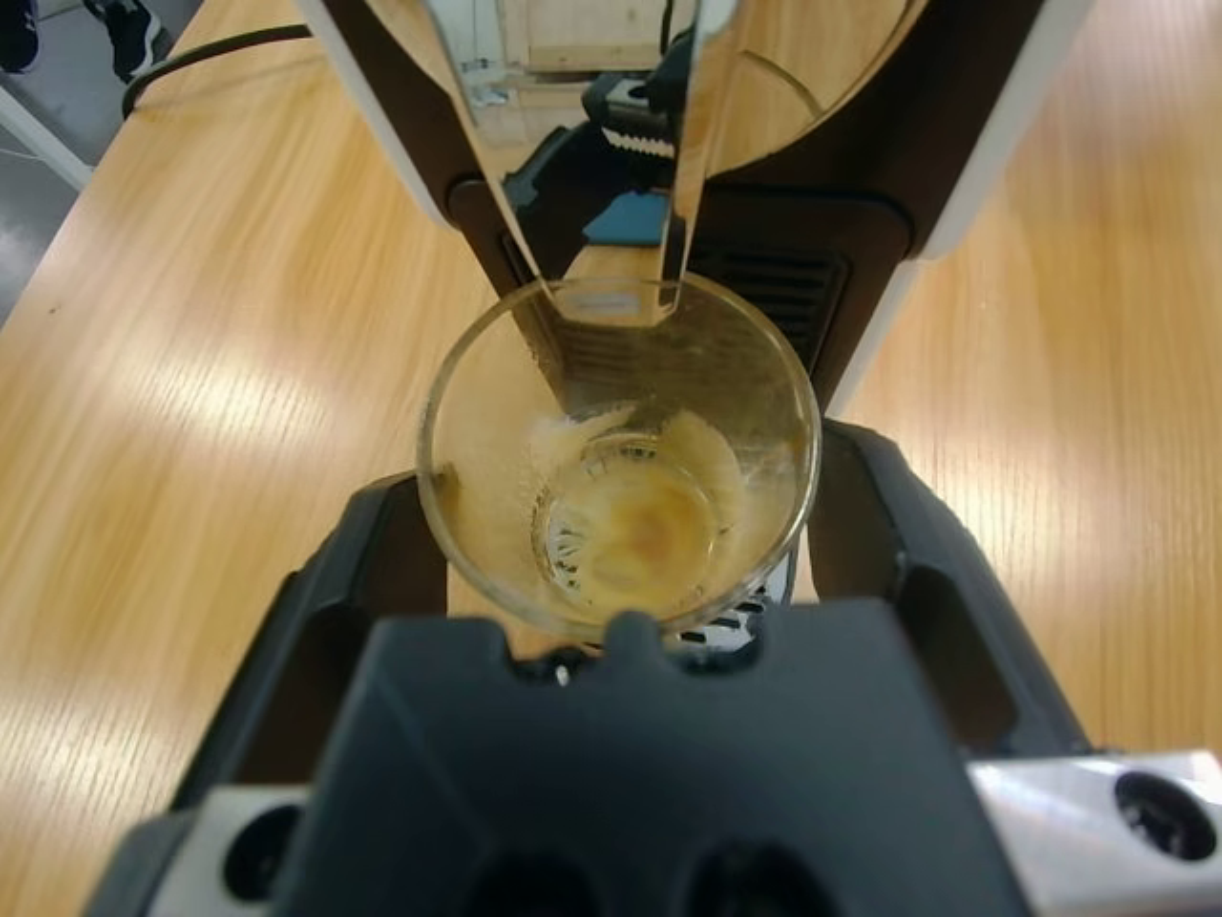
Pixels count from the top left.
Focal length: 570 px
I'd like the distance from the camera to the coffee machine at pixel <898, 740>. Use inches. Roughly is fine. The depth is 2 inches.
